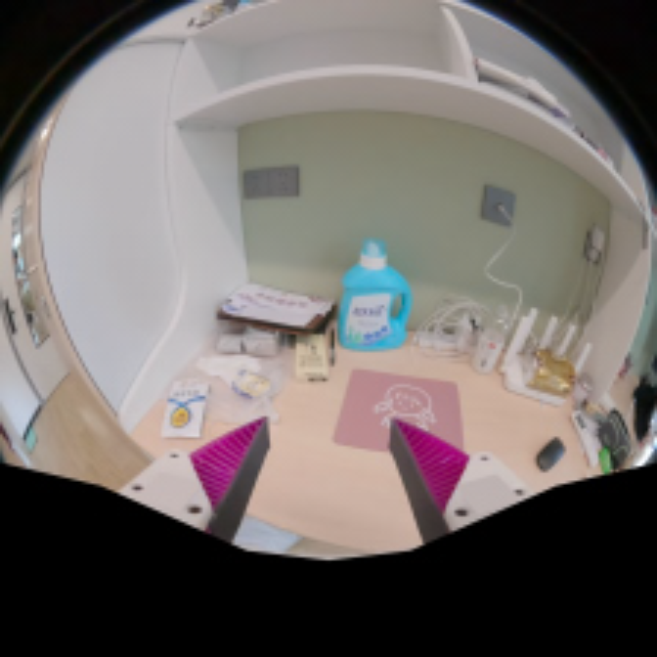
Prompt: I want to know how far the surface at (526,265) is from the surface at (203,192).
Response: approx. 85.7 cm

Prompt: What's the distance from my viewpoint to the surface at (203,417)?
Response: approx. 46.9 cm

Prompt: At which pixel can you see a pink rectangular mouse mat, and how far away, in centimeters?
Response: (391,403), 52.1 cm

